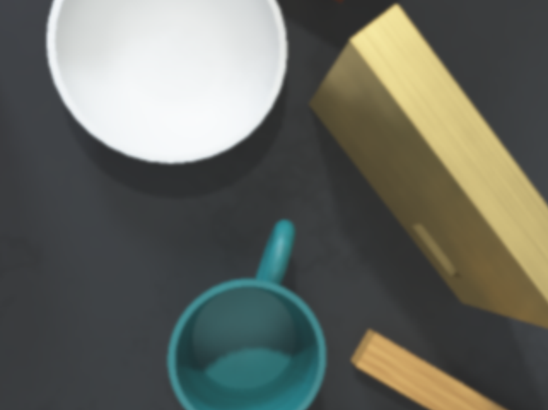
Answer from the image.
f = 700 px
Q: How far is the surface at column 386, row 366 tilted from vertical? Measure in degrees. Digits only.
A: 90
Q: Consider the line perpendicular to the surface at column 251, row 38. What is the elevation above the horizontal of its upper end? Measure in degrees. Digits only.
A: 47
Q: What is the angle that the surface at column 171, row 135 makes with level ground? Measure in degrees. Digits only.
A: 43
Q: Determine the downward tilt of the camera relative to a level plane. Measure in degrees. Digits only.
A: 85
